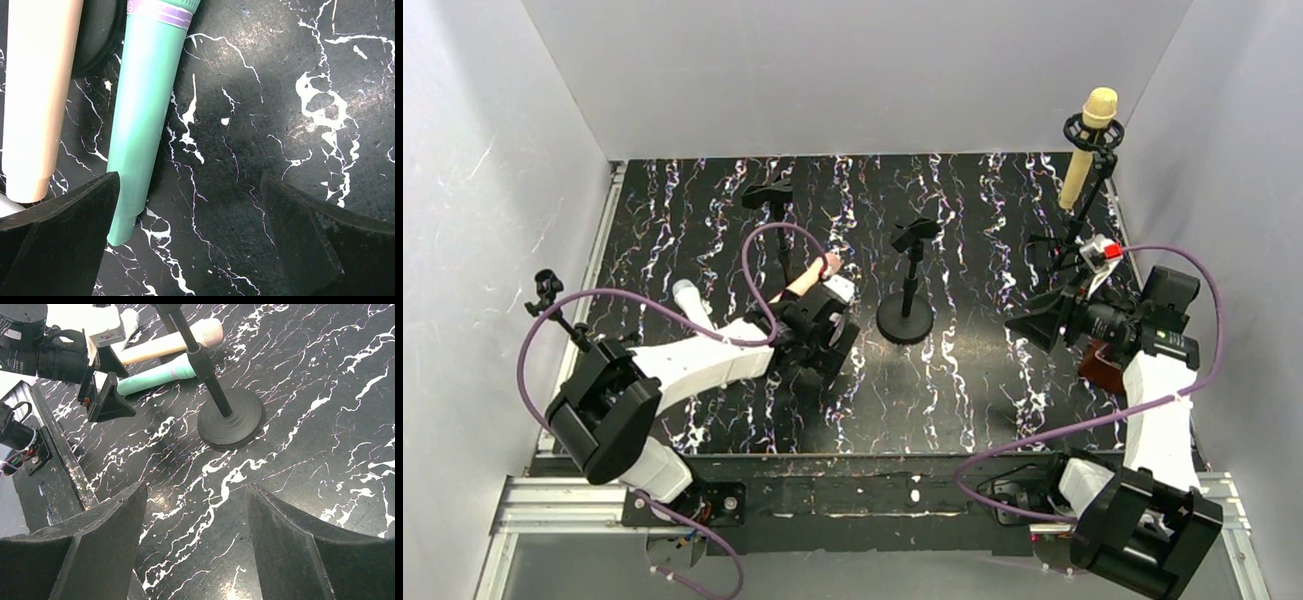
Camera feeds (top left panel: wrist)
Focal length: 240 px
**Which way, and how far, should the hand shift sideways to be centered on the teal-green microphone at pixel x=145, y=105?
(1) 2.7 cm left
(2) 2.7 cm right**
1

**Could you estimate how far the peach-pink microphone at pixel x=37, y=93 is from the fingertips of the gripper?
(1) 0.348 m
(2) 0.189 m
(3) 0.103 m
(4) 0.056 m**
3

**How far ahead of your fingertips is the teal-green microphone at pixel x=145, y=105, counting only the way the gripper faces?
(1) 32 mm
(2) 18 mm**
1

